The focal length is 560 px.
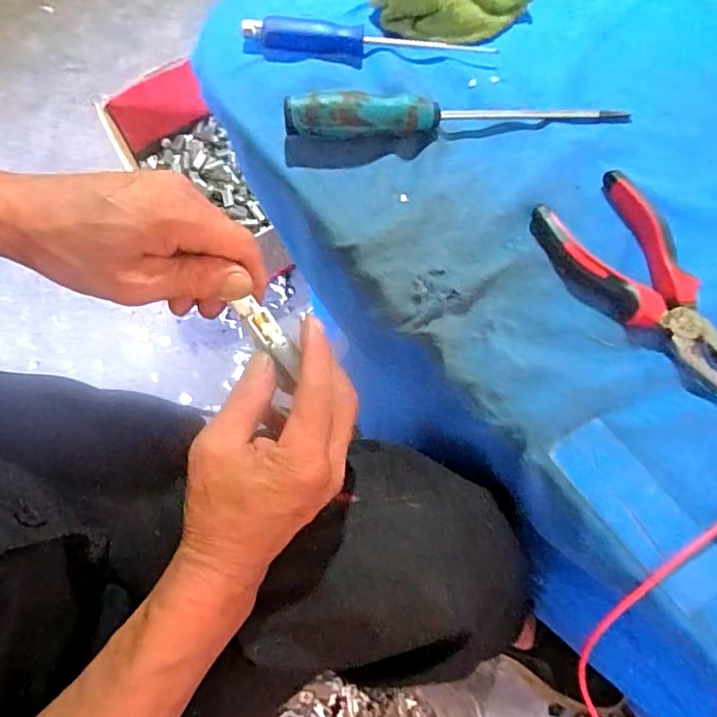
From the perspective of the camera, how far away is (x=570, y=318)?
370 mm

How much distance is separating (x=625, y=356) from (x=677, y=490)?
8.5cm

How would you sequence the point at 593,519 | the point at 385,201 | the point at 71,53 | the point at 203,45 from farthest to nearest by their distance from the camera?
the point at 71,53
the point at 203,45
the point at 385,201
the point at 593,519

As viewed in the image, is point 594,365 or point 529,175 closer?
point 594,365

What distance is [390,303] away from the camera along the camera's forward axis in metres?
0.37

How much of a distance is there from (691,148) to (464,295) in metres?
0.21

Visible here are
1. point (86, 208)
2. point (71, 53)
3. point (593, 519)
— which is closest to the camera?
point (86, 208)

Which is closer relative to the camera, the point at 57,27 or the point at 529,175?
the point at 529,175

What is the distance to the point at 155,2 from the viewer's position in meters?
1.27

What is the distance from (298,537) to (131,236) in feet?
0.68

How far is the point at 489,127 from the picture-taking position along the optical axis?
0.41 meters

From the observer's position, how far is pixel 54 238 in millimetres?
273

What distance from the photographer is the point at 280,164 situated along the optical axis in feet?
1.31

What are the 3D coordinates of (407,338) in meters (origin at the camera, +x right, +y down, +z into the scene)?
(0.032, -0.013, 0.374)

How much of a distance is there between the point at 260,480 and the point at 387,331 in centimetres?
14.4

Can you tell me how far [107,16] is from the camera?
126.1 centimetres

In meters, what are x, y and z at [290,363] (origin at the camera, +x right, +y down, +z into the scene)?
(-0.041, 0.003, 0.332)

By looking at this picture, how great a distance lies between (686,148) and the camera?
0.42 metres

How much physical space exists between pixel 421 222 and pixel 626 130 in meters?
0.17

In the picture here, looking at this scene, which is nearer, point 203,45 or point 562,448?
point 562,448

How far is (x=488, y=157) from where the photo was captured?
0.41 m

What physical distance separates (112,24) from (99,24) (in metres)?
0.03

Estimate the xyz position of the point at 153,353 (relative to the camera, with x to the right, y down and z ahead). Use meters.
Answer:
(-0.384, -0.008, 1.030)
